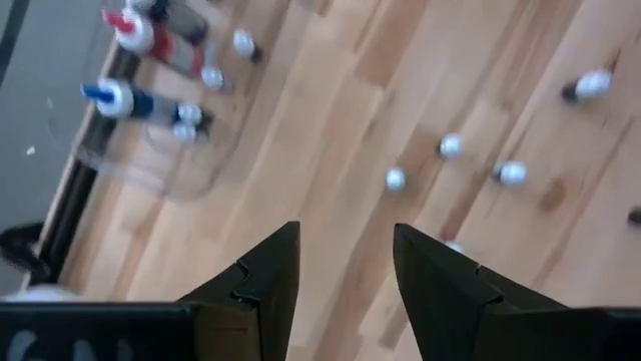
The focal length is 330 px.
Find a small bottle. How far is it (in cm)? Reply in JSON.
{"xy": [123, 101], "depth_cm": 27.8}
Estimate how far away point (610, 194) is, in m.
0.31
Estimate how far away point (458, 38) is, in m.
0.33
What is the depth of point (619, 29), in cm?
30.3
